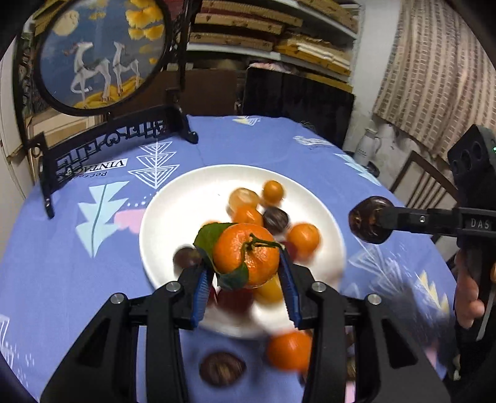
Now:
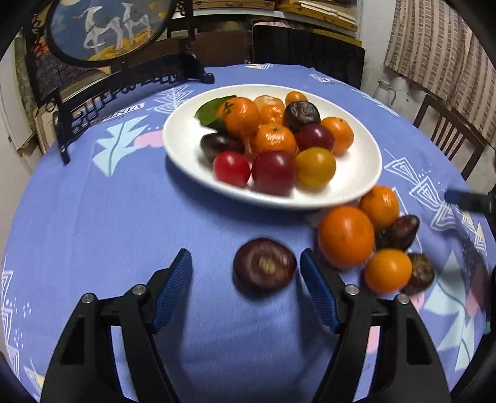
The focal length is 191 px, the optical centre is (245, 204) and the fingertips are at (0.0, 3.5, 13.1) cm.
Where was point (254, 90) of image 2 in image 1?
[233, 172]
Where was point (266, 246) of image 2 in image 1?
[224, 358]
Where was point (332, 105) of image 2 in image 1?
[307, 194]
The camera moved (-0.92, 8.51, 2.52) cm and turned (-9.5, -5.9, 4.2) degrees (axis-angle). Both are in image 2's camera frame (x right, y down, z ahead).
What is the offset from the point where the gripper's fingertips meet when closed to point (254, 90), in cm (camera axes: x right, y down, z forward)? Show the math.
In image 1: (233, 172)
Lens distortion: too large to triangulate
Depth by eye ~ 27.7 cm
Right of the camera ~ 1.5 cm
Down from the camera ~ -19.0 cm
From the fingertips = (right, down, depth) - fingertips = (1.5, -19.0, 27.7) - (0.0, 3.5, 13.1) = (1.5, -22.5, 14.6) cm
Is that point where the fingertips would close? no
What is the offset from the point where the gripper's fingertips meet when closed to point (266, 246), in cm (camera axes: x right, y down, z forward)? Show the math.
In image 1: (224, 358)
Lens distortion: too large to triangulate
Depth by eye ~ 12.1 cm
Right of the camera = (x - centre x) * depth / focal length = (266 - 245) * 12.1 / 191 = 1.3 cm
Down from the camera = (y - centre y) * depth / focal length = (246 - 204) * 12.1 / 191 = 2.7 cm
From the fingertips = (right, down, depth) - fingertips = (1.3, 2.7, 12.1) - (0.0, 3.5, 13.1) = (1.3, -0.8, -1.0) cm
Is that point where the fingertips would close? yes
